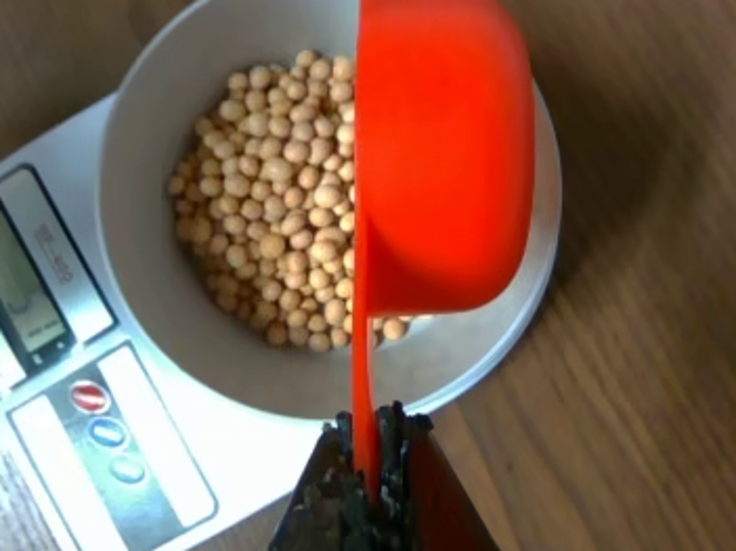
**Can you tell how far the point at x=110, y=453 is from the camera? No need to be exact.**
24 cm.

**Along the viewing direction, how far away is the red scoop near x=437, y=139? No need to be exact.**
10 cm.

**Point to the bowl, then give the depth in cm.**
x=128, y=183, 18 cm

